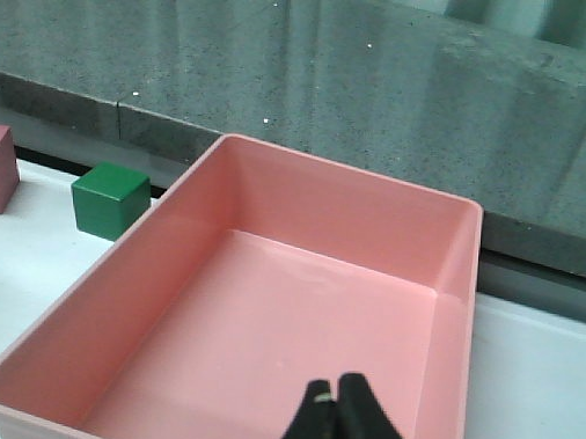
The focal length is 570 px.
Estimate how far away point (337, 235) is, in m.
0.543
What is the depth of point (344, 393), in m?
0.103
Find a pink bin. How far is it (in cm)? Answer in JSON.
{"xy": [284, 269], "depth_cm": 53.2}
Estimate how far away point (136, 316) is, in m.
0.415
